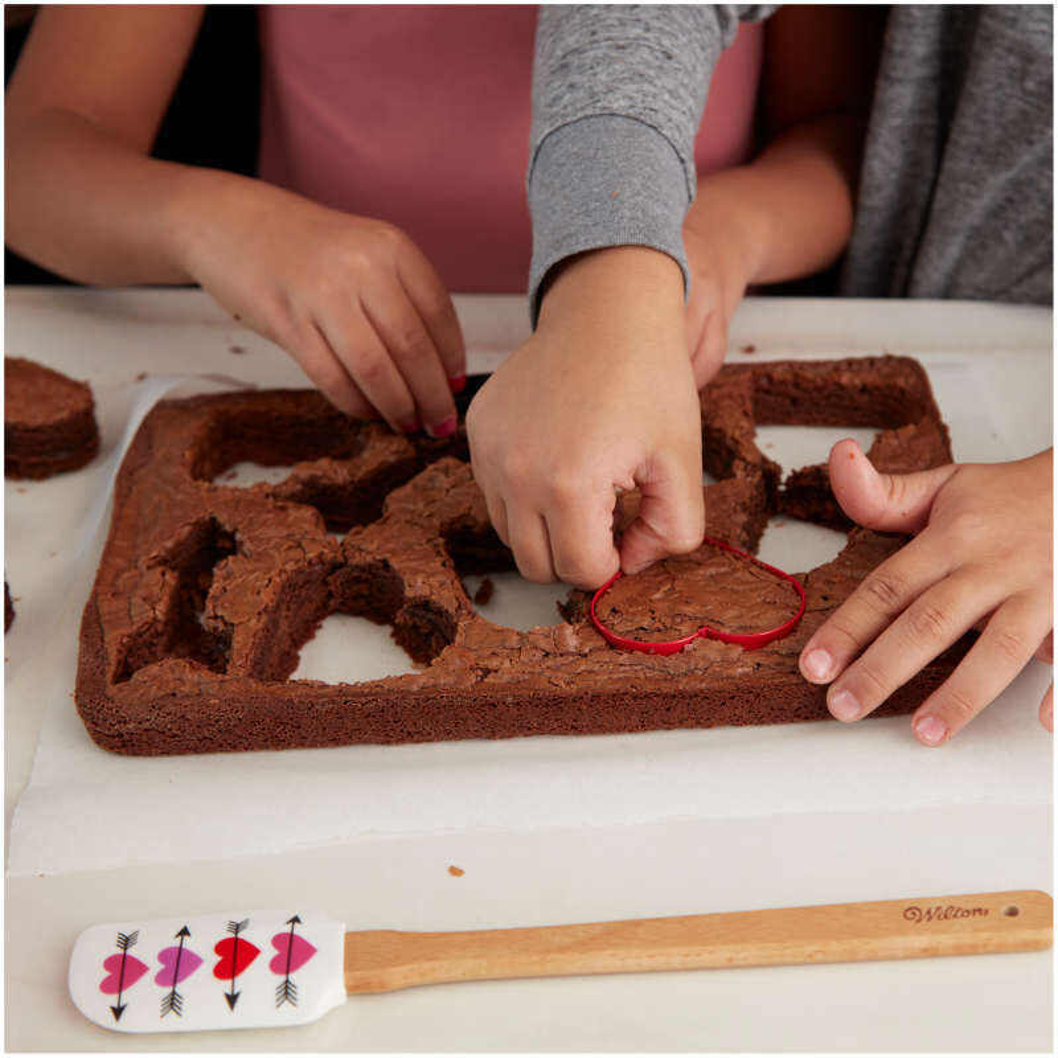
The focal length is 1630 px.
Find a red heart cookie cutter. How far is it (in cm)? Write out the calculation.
Pixel: (705, 630)
Endpoints: (599, 632), (806, 601)
Size in the image = sqrt((806 - 599)^2 + (632 - 601)^2) = 209 px
Physical size: about 7.3 cm
Depth = focal length * physical size / size in the image = 1630 * 7.3 / 209 = 56.9 cm
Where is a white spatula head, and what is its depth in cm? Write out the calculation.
Pixel: (208, 971)
Endpoints: (70, 979), (340, 963)
Size in the image = sqrt((340 - 70)^2 + (979 - 963)^2) = 270 px
Physical size: about 8.4 cm
Depth = focal length * physical size / size in the image = 1630 * 8.4 / 270 = 50.7 cm
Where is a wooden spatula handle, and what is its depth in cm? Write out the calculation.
Pixel: (705, 943)
Endpoints: (345, 964), (1049, 917)
Size in the image = sqrt((1049 - 345)^2 + (964 - 917)^2) = 706 px
Physical size: about 22.1 cm
Depth = focal length * physical size / size in the image = 1630 * 22.1 / 706 = 51.0 cm
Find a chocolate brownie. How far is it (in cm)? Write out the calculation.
Pixel: (413, 556)
Endpoints: (89, 609), (902, 542)
Size in the image = sqrt((902 - 89)^2 + (609 - 542)^2) = 816 px
Physical size: about 30.1 cm
Depth = focal length * physical size / size in the image = 1630 * 30.1 / 816 = 60.1 cm
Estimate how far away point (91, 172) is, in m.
0.714
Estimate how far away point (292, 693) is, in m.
0.566
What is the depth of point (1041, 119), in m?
0.709
